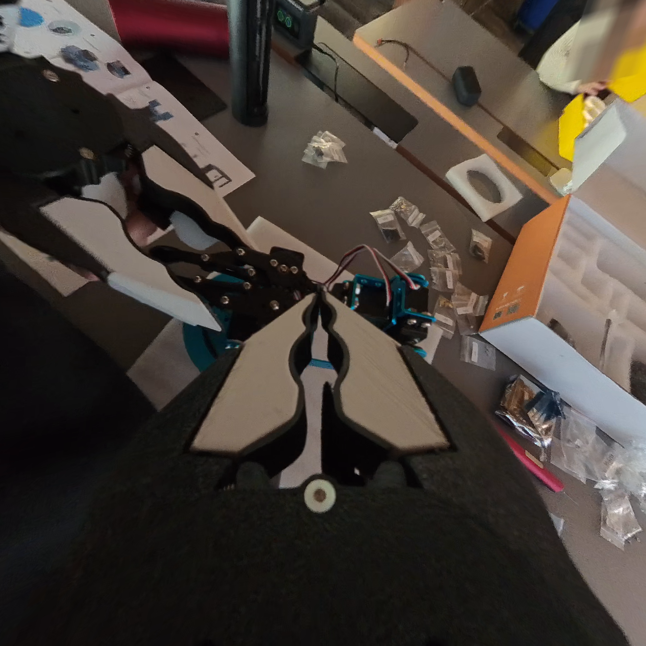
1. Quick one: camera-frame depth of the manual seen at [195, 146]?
around 39.3 centimetres
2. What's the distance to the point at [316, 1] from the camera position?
around 48.1 centimetres
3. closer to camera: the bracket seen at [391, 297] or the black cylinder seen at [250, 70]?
the bracket
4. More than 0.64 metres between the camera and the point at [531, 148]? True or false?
true
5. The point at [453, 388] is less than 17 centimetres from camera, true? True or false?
true
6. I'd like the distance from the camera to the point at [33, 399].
around 14.4 centimetres
